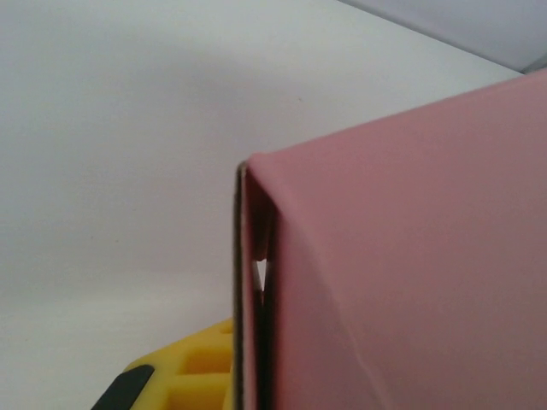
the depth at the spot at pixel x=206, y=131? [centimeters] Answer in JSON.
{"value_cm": 26.2}
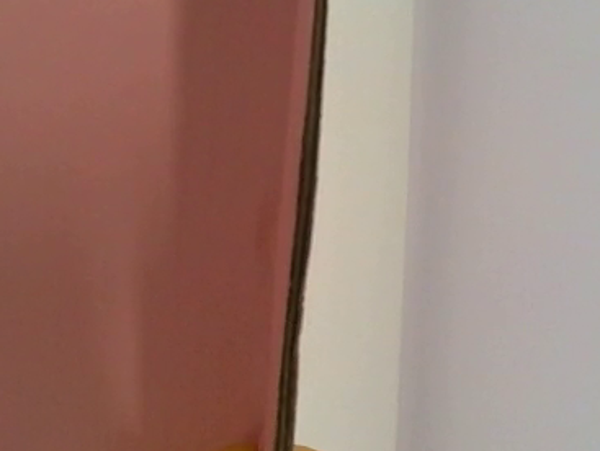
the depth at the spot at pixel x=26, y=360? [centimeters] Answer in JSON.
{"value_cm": 13.6}
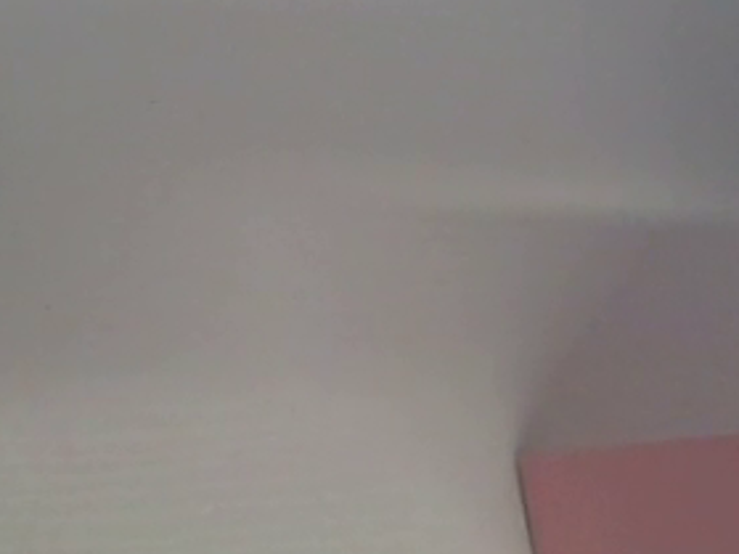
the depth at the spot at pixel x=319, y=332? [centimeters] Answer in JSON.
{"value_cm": 26.8}
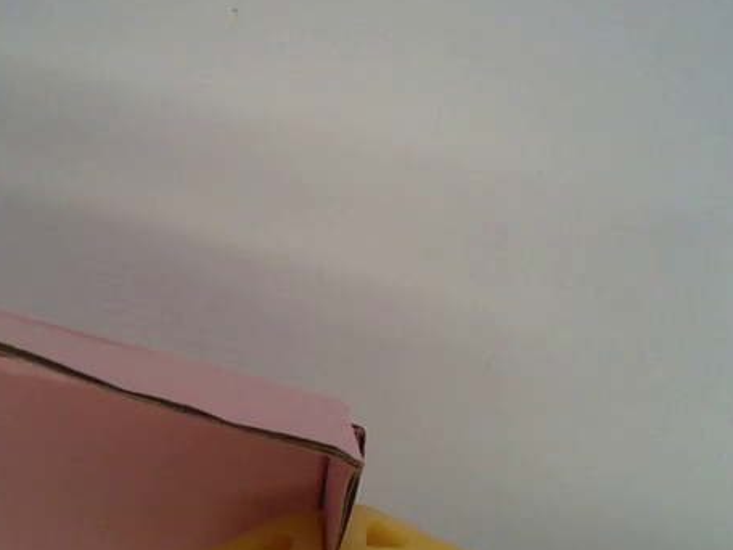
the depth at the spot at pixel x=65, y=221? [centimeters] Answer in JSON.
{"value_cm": 21.9}
